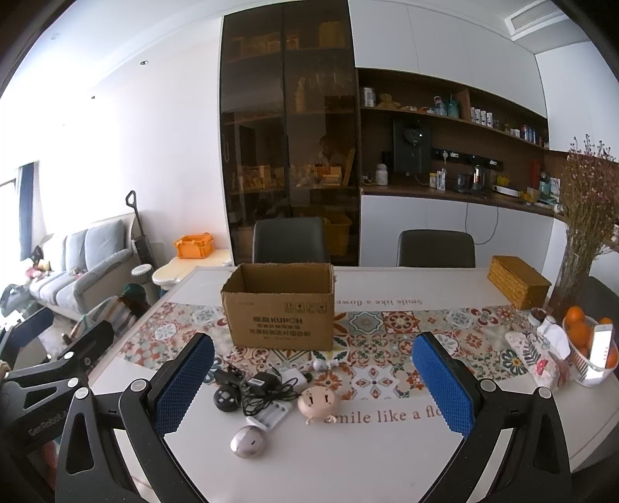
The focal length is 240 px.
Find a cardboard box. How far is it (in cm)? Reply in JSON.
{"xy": [276, 306], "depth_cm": 45.9}
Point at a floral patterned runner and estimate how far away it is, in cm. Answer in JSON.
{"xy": [372, 343], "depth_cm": 52.4}
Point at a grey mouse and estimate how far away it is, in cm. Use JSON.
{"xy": [248, 442], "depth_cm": 27.9}
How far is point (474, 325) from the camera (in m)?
0.532
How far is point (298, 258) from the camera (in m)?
1.215
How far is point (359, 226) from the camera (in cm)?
132.8
